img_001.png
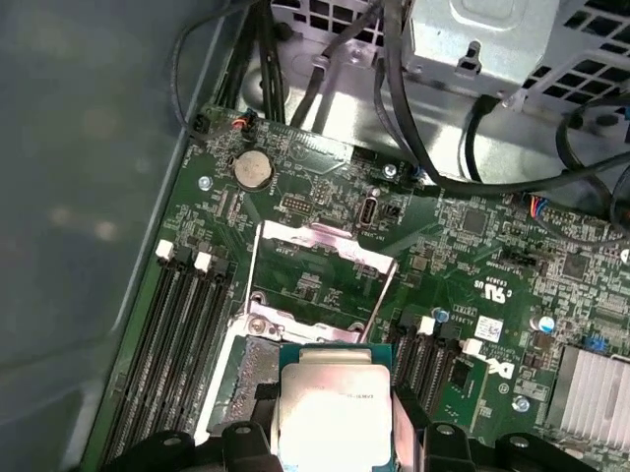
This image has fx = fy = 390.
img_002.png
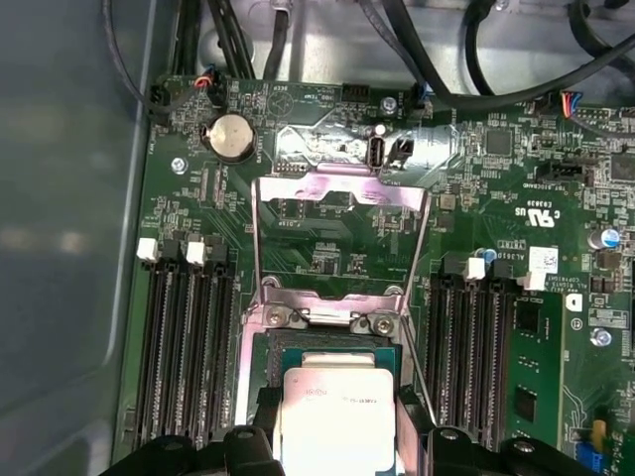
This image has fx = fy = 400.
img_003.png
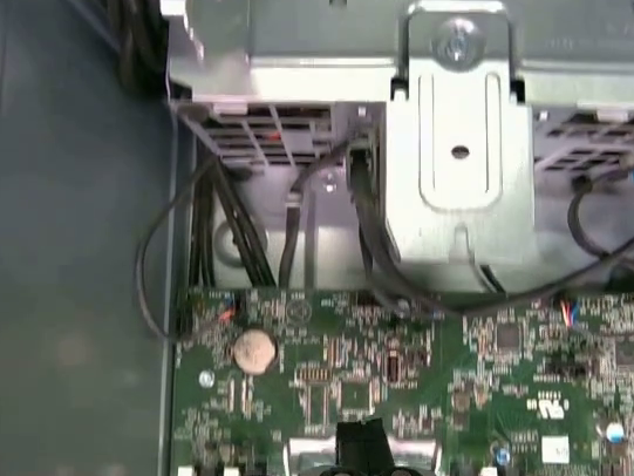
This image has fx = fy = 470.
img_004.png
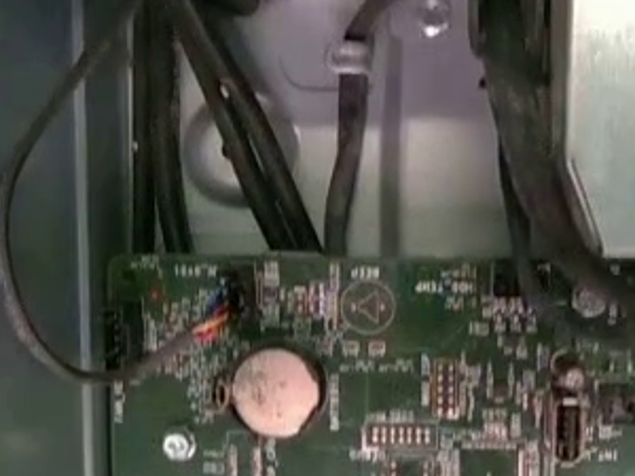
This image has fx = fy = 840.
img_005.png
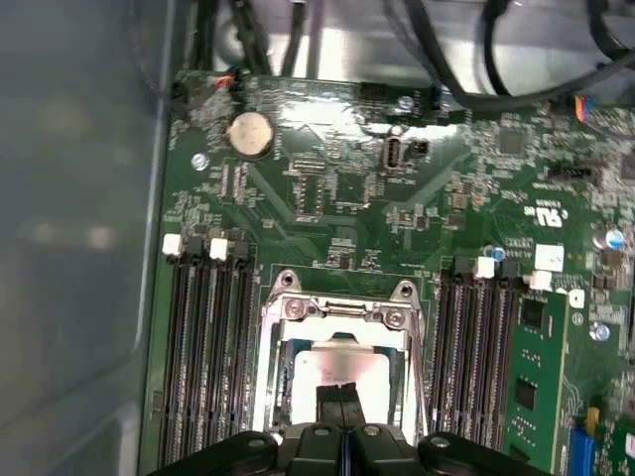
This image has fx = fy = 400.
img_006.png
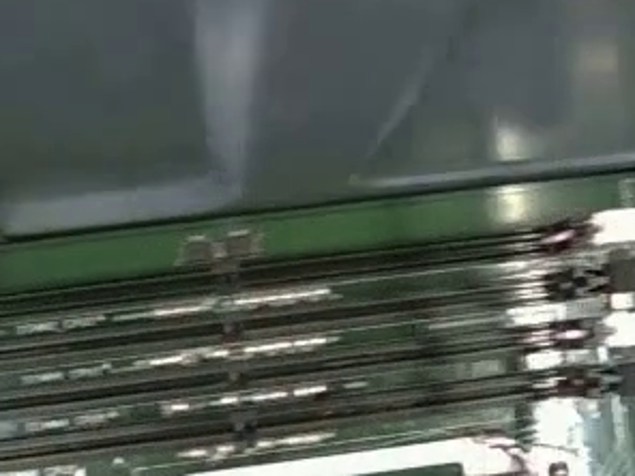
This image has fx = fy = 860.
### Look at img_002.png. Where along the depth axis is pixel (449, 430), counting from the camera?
Somewhere near 4.3 in.

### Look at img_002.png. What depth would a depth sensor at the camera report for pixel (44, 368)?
It's 5.1 in away.

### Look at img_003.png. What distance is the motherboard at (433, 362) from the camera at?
I'd say 8.7 in.

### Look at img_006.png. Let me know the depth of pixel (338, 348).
I'd say 7.0 in.

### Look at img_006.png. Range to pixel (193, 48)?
Around 3.9 in.

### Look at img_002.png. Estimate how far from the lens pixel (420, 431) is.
Approximately 4.6 in.

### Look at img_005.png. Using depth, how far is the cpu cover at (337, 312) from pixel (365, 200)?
Roughly 2.1 in in a straight line.

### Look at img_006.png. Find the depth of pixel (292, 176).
Roughly 6.4 in.

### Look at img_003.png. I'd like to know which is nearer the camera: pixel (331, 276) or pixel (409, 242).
That's pixel (409, 242).

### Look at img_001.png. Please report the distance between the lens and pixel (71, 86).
Estimated at 4.9 in.

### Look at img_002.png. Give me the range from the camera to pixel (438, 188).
Maybe 7.1 in.

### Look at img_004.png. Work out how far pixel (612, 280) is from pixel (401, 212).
It's about 3.1 in.

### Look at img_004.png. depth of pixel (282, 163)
That's 8.0 in.

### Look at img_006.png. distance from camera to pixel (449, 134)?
Roughly 5.8 in from the viewpoint.

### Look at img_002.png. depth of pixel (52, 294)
Somewhere near 5.1 in.

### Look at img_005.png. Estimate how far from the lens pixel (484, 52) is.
Somewhere near 7.6 in.

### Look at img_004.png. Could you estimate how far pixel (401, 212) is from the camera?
Approximately 8.1 in.

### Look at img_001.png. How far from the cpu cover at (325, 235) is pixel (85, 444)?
Somewhere around 6.6 in.

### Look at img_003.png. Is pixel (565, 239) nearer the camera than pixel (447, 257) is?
no

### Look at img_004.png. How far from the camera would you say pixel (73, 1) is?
I'd estimate 7.4 in.

